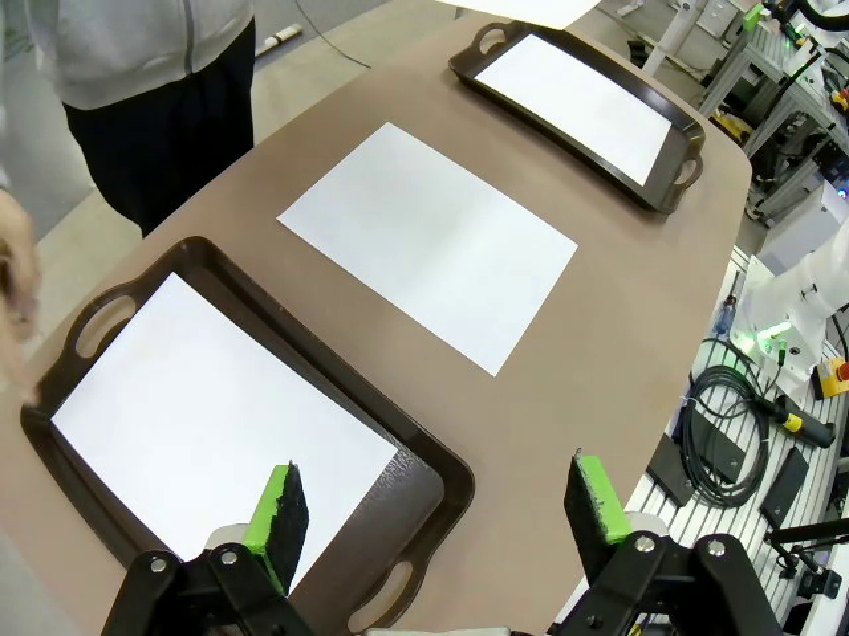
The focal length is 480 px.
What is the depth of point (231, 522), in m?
0.387
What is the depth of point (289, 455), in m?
0.420
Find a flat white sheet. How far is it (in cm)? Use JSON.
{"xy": [212, 423], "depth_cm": 41.8}
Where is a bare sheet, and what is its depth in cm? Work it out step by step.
Location: (433, 244)
Opposite edges: (332, 168), (536, 311)
Apparent span = sqrt((536 - 332)^2 + (311 - 168)^2) = 249 px
Real span: about 29.6 cm
Distance = focal length * real span / apparent span = 480 * 29.6 / 249 = 57.1 cm
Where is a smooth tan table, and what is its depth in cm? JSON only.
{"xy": [598, 359], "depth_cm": 51.8}
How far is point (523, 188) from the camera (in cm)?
59.4
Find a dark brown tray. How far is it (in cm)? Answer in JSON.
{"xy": [418, 485], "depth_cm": 43.0}
